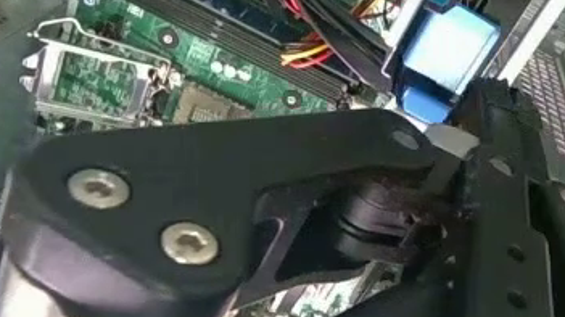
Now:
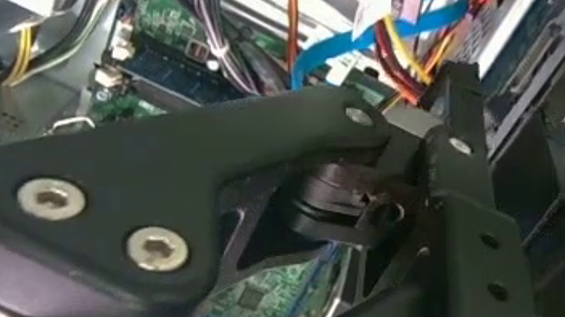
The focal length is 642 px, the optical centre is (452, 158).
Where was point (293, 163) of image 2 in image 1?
on the gripper
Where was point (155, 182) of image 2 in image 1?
on the gripper
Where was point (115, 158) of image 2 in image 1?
on the gripper
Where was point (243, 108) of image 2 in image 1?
on the gripper
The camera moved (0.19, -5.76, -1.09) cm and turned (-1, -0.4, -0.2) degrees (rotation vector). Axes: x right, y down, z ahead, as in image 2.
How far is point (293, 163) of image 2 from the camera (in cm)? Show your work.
In image 1: it moves with the camera, so can't triangulate
Estimated depth: about 9.5 cm
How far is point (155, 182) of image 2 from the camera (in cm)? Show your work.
In image 1: it moves with the camera, so can't triangulate
Estimated depth: about 7.5 cm
